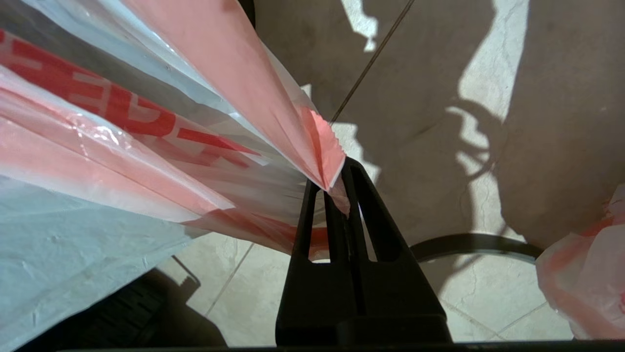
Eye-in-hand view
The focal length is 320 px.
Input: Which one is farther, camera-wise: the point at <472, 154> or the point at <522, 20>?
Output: point at <472, 154>
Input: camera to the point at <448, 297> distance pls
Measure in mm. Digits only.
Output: 358
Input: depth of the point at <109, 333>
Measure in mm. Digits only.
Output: 366
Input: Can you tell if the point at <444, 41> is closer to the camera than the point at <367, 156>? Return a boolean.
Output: true
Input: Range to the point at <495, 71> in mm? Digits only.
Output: 247
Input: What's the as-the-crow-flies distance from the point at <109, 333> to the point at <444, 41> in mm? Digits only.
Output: 463
